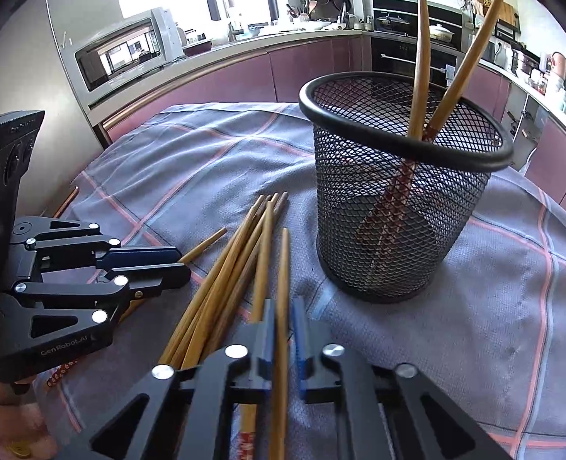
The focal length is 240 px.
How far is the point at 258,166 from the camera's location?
0.215 m

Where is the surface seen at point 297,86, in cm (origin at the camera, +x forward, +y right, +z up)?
(106.6, 7.6, 74.4)

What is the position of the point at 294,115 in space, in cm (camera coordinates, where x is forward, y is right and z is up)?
(26.8, 1.4, 14.0)

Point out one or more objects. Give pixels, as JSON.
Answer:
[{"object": "microwave", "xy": [121, 53]}, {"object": "black mesh cup", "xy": [400, 196]}]

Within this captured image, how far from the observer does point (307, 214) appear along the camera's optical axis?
16.7 centimetres

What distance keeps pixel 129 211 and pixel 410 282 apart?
0.246 metres

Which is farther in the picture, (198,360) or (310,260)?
(310,260)

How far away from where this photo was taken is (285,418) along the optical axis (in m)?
0.084

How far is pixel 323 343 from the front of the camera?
8.3 cm

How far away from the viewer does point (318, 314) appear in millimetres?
119

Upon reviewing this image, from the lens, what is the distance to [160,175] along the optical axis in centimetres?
23.2

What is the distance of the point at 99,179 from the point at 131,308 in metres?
0.252

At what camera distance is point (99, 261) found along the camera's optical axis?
112 millimetres

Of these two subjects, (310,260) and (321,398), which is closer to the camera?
(321,398)

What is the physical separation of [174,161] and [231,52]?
2.221 feet

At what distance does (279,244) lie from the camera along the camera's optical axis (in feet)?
0.503

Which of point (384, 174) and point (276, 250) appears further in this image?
point (276, 250)

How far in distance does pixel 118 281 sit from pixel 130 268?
0.050ft
